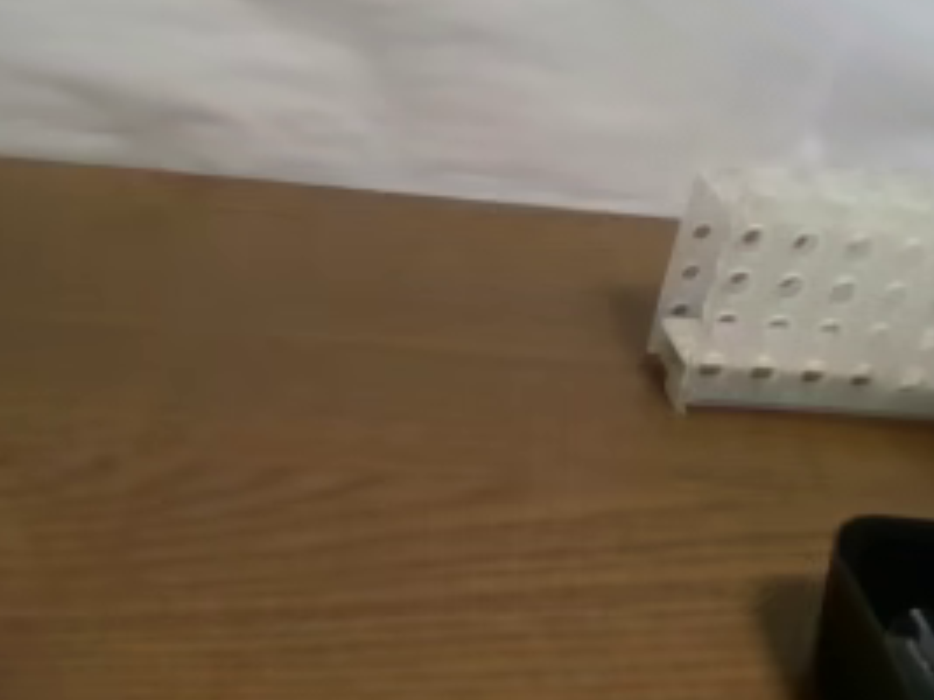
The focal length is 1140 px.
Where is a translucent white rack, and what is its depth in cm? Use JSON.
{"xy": [893, 295], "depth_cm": 45.7}
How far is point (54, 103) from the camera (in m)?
0.605
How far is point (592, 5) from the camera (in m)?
0.586
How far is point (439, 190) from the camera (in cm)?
63.7
